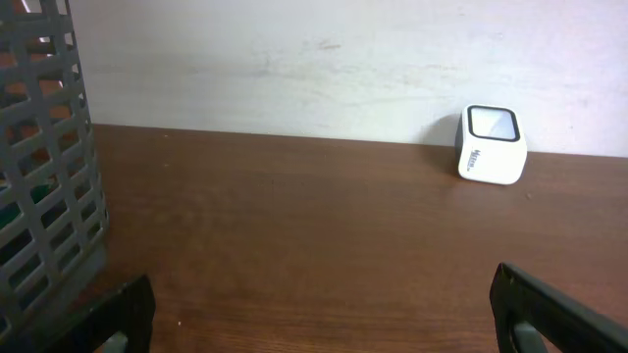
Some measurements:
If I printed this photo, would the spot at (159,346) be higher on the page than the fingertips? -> No
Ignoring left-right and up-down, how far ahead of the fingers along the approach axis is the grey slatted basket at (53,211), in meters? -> Around 0.138 meters
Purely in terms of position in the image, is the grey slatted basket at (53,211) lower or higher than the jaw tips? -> Higher
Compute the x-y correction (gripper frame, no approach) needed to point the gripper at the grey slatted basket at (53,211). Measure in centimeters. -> Left: 20.3 centimeters and down: 6.0 centimeters
